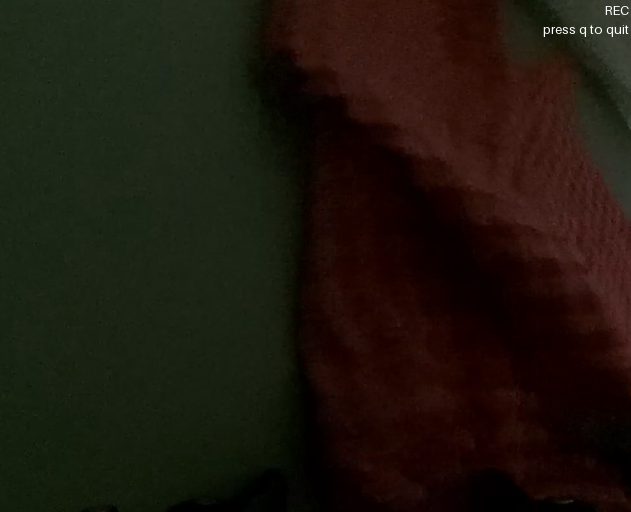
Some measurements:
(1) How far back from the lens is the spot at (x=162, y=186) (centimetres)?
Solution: I'd estimate 16.1 cm.
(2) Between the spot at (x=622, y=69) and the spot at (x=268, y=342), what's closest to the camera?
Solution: That would be the spot at (x=268, y=342).
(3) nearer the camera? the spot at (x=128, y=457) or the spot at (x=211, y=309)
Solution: The spot at (x=128, y=457) is closer to the camera.
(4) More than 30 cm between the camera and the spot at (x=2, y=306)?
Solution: No.
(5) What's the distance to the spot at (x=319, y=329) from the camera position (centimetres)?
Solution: That's 17.4 cm.
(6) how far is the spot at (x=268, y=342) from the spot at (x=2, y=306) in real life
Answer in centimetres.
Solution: Around 8.9 cm, point to point.
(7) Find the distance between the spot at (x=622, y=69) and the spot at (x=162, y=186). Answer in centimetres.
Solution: Just about 46.4 cm.
